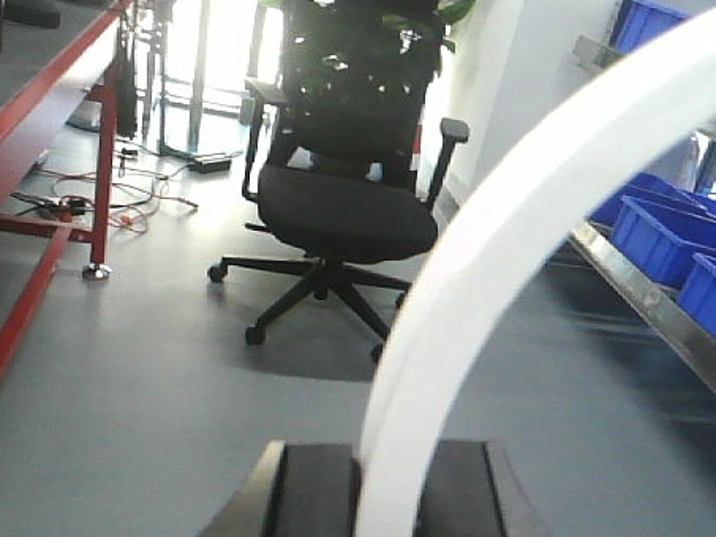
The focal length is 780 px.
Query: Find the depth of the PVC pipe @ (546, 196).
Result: 0.080 m
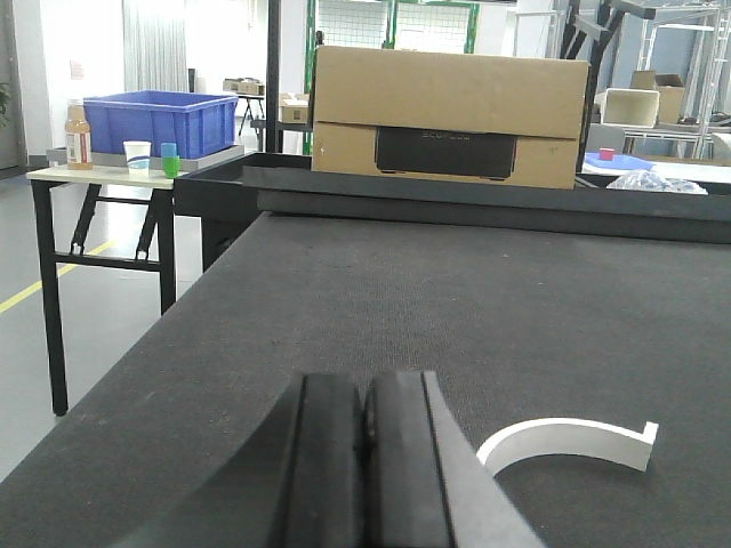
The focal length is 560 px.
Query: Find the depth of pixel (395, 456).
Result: 0.082 m
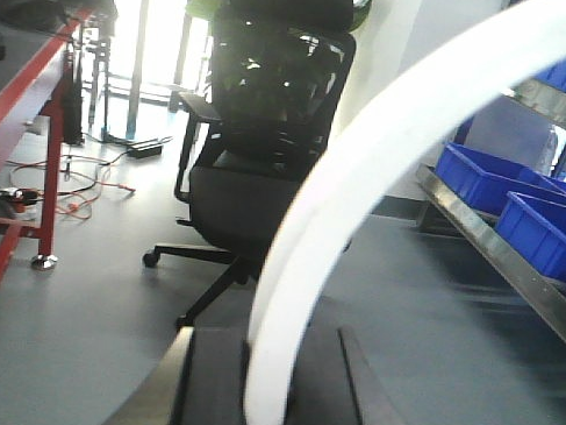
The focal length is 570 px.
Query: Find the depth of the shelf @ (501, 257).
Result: 2.072 m
